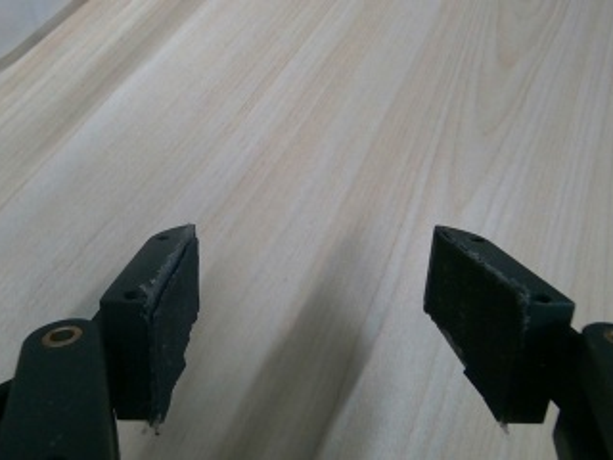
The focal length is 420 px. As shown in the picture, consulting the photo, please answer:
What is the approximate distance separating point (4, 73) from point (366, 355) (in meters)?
0.141

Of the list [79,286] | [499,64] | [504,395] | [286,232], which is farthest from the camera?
[499,64]

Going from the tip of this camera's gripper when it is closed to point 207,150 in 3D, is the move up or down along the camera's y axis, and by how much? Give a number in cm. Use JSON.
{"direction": "up", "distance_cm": 3.3}

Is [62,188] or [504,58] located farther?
[504,58]

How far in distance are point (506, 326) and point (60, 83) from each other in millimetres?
140

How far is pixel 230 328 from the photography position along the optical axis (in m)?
0.114

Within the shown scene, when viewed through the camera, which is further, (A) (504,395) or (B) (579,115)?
(B) (579,115)

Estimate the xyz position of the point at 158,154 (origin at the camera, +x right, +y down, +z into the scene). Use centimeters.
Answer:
(-4.7, -2.4, 12.8)

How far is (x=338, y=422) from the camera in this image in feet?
0.370

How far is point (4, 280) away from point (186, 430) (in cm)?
6.1

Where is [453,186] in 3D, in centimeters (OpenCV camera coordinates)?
(5.3, -1.6, 15.5)

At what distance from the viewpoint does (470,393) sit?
126 mm

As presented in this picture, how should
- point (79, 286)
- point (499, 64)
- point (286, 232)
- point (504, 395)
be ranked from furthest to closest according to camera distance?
1. point (499, 64)
2. point (286, 232)
3. point (79, 286)
4. point (504, 395)

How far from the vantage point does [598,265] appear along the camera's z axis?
0.158 m

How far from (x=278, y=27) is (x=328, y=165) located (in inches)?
2.48

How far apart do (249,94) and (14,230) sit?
0.086m

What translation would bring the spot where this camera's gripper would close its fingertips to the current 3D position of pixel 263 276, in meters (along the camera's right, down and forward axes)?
(-0.015, 0.006, 0.009)

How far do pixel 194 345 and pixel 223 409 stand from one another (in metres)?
0.018

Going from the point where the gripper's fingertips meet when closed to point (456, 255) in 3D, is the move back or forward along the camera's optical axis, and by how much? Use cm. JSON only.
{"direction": "back", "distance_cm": 3.6}

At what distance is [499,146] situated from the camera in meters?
0.169

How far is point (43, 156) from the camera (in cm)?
11.8

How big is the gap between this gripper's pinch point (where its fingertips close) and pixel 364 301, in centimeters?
2.6

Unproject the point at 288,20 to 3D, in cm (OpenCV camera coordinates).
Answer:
(-0.8, -8.4, 16.5)

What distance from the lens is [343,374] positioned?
0.388 feet

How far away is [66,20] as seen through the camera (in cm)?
13.7

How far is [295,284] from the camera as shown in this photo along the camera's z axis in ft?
0.408
